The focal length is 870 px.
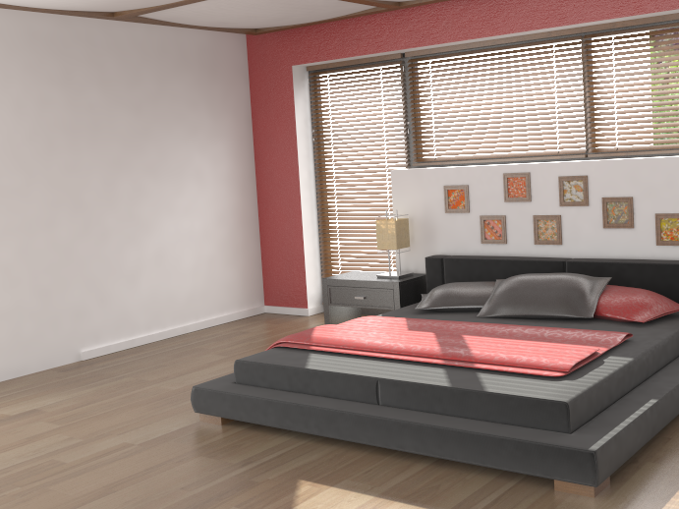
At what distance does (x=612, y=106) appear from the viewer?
576 centimetres

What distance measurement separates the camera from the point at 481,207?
20.2 ft

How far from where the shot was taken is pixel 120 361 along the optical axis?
6.15m

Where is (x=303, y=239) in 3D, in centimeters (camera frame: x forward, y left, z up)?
(734, 31, 13)

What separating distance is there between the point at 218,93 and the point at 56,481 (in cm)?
410

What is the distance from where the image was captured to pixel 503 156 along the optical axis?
628 centimetres

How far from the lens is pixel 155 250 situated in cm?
674

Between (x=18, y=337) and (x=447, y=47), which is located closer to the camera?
(x=18, y=337)

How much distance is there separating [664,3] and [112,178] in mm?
3968

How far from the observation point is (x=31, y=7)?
540 centimetres

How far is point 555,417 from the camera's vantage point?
347cm

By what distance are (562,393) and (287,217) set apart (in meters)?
4.19

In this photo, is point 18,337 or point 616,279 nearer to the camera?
point 616,279

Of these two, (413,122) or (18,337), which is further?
(413,122)

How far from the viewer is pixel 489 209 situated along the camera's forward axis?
6.11 meters

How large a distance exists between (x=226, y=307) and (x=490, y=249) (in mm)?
2400

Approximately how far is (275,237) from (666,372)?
401 centimetres

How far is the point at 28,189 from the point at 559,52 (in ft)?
12.2

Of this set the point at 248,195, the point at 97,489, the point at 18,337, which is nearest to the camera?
the point at 97,489

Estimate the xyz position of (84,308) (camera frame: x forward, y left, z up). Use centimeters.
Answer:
(626, 181, -38)

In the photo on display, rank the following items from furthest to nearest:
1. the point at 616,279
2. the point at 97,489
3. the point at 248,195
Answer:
1. the point at 248,195
2. the point at 616,279
3. the point at 97,489

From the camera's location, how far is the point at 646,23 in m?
5.52

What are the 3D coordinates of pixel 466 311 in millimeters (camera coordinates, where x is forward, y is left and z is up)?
(5458, -794, -359)
